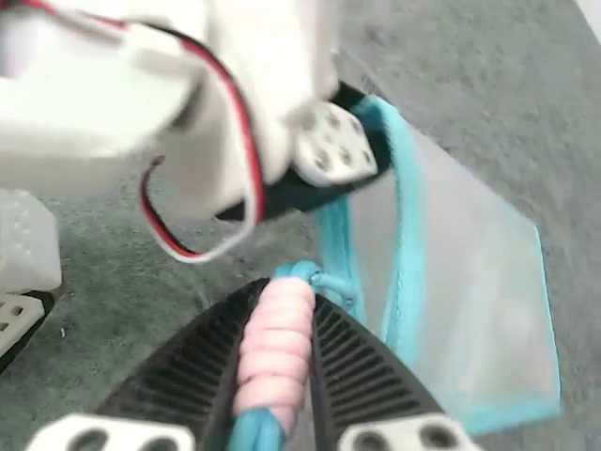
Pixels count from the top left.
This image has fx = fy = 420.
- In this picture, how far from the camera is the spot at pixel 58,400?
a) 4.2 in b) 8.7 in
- b
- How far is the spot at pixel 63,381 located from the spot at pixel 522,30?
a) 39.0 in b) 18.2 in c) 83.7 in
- b
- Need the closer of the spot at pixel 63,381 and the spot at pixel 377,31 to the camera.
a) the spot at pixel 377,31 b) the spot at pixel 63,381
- b
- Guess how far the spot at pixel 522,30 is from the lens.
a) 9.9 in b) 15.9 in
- b
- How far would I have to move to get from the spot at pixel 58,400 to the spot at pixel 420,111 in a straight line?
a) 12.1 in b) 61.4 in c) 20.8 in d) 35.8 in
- a
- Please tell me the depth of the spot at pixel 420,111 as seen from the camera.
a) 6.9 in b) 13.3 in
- b
